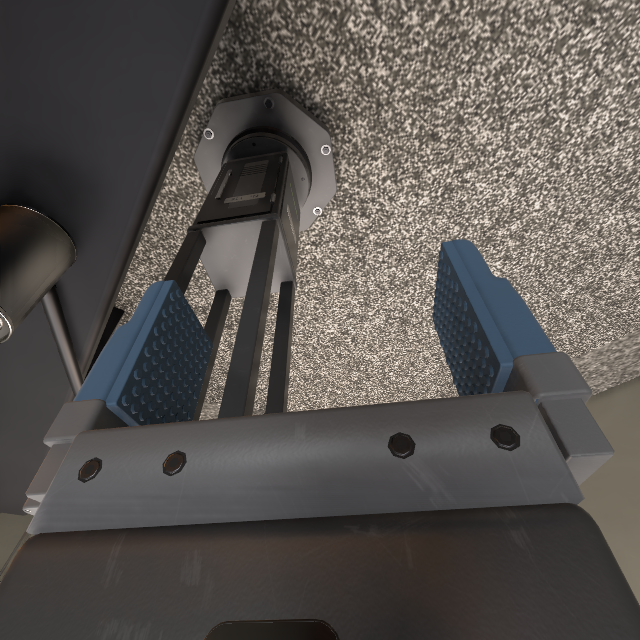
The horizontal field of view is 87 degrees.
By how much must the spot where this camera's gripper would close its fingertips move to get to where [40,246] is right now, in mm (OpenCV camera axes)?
(-228, -53, 147)

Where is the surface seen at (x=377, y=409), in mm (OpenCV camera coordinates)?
(11, 18, 66)

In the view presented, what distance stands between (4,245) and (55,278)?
0.045 m

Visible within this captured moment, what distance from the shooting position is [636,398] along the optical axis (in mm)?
1688

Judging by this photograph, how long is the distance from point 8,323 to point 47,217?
0.336ft

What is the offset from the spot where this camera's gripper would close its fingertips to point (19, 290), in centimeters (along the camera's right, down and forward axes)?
(-22.5, -1.5, 12.4)

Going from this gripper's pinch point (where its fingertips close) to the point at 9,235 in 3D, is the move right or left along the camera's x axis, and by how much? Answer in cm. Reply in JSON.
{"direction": "left", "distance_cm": 23.9}

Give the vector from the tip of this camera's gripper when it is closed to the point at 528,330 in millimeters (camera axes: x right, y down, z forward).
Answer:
(54, 10, -50)

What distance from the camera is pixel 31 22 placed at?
0.204 meters

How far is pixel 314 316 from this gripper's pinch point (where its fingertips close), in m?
1.264

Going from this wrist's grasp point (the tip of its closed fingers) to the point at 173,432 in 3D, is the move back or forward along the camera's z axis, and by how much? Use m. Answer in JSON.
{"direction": "back", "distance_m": 0.062}

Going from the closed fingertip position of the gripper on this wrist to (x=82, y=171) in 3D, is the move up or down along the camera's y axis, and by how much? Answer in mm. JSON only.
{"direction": "up", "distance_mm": 111}

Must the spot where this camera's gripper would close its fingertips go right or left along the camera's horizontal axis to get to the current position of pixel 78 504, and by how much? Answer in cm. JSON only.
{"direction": "left", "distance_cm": 4.1}

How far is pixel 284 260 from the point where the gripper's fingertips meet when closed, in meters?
0.526

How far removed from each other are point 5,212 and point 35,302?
0.078 m

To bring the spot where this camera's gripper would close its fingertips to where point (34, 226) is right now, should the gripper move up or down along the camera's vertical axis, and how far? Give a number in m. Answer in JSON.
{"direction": "up", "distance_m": 0.070}

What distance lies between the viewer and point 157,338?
0.108 metres

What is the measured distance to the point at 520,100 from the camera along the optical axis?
0.854 metres

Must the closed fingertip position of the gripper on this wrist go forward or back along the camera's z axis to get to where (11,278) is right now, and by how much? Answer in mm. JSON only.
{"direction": "forward", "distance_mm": 119}

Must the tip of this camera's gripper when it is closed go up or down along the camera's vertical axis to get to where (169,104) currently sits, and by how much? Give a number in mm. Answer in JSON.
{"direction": "up", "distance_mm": 143}
